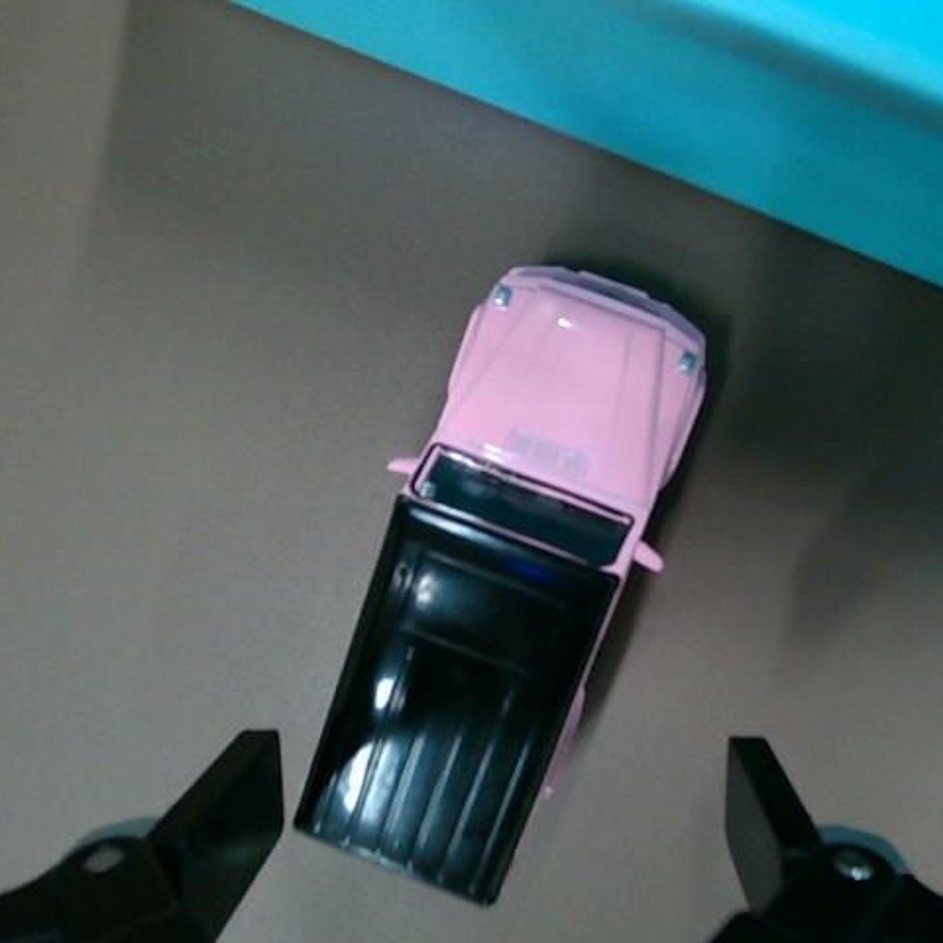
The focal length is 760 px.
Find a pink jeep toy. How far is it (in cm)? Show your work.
Position in the image: (576, 391)
Opposite edges: (386, 863), (618, 285)
Size in the image = √((618 - 386)² + (863 - 285)²) = 623 px
True size ≈ 12.3 cm
Depth = focal length × true size / size in the image = 760 × 12.3 / 623 = 15.0 cm
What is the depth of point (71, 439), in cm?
19.4
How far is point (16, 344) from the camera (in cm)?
19.2
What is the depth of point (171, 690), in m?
0.200
